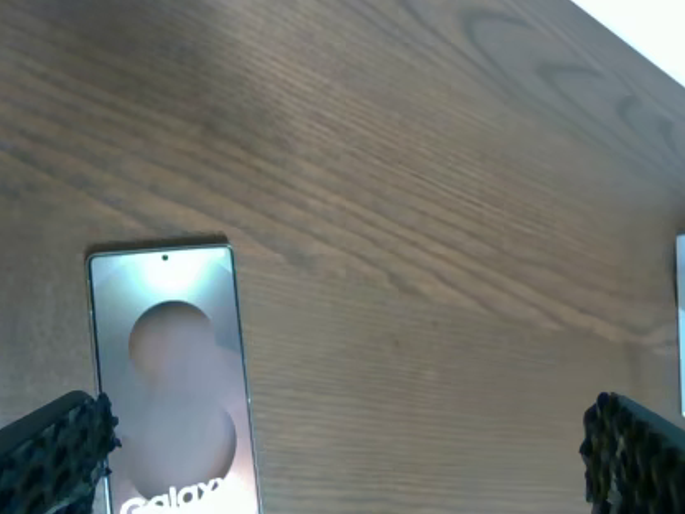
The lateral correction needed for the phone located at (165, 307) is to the left.
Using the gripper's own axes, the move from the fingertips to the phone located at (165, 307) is 3.9 inches to the left, 3.5 inches down and 6.6 inches forward.
